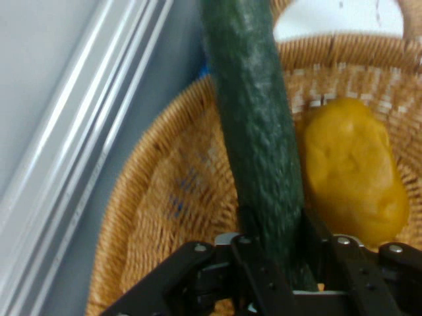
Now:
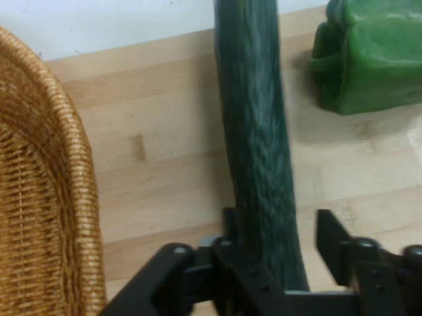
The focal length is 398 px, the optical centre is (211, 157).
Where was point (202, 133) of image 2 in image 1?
out of view
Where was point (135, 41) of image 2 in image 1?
out of view
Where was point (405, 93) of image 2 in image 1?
out of view
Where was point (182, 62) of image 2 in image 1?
out of view
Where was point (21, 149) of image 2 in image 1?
out of view
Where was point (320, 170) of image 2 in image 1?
out of view
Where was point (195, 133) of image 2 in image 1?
out of view
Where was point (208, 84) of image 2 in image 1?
out of view
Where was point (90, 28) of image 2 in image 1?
out of view
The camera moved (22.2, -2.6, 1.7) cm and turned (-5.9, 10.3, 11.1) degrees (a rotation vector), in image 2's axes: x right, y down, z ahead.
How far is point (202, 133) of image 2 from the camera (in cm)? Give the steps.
Same point in image 1: out of view, so can't triangulate
Estimated depth ≈ 26.3 cm
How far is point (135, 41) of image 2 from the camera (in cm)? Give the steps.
Same point in image 1: out of view, so can't triangulate
Estimated depth ≈ 29.5 cm
